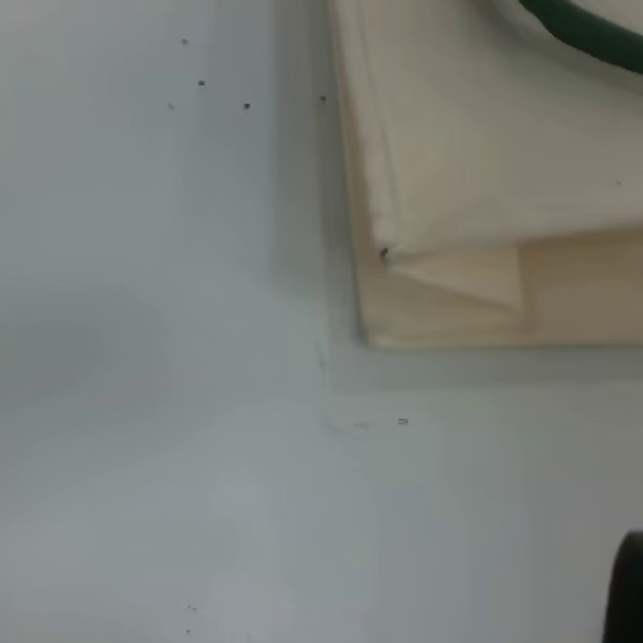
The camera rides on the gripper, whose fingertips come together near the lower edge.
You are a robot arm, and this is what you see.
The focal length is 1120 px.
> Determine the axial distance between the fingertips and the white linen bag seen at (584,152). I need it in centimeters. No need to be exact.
25 centimeters
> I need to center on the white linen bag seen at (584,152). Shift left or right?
right
